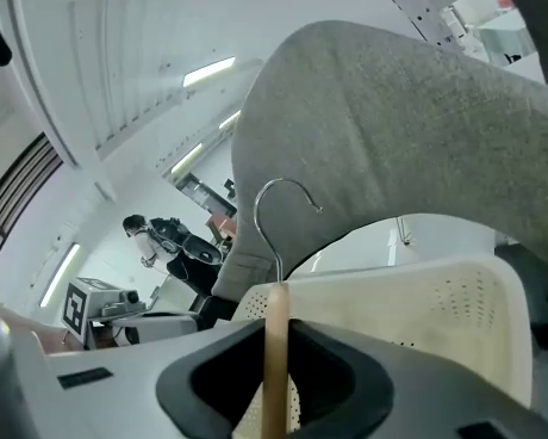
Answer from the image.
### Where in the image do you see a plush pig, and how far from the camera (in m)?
I can't spot any plush pig.

### Can you tell how far the spot at pixel (147,279) is from the camera?
~2.79 m

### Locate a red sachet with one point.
I can't spot any red sachet.

### how far away is the metal hook @ (256,215) from the camera in this shot
~0.31 m

### Can you tell how far the spot at pixel (192,143) is from the camera?
~4.54 m

